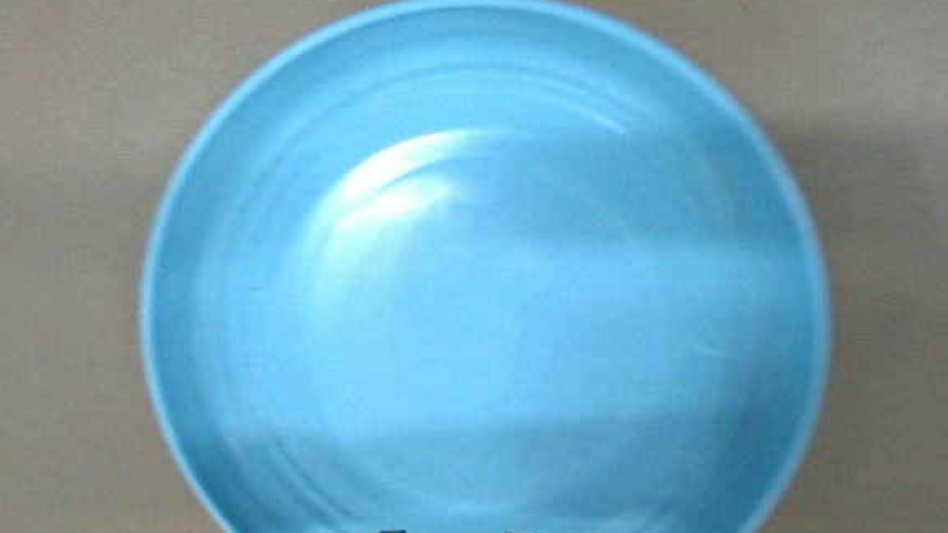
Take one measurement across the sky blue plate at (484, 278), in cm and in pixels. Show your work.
True span ~ 19.4 cm
Opposite edges: (145, 265), (826, 340)
Span in the image = sqrt((826 - 145)**2 + (340 - 265)**2) = 685 px
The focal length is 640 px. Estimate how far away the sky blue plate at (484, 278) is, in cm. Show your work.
Distance = focal length * true span / span in the image = 640 * 19.4 / 685 = 18.1 cm
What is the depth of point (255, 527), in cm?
21.2
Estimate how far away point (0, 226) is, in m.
0.21
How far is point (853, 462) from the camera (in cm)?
21.8
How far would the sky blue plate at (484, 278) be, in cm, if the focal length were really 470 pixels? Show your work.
Distance = focal length * true span / span in the image = 470 * 19.4 / 685 = 13.3 cm
